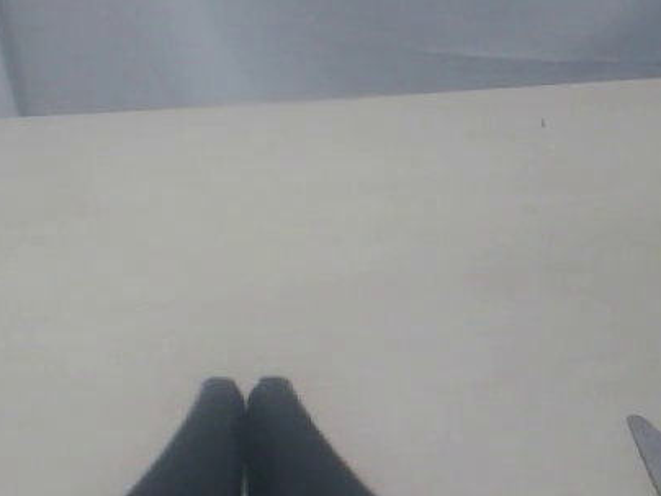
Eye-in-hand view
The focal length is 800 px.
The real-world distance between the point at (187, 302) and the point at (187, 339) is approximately 1.3 inches.
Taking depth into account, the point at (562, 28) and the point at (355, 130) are 16.3 inches apart.
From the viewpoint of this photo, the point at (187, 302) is 17.5 inches away.
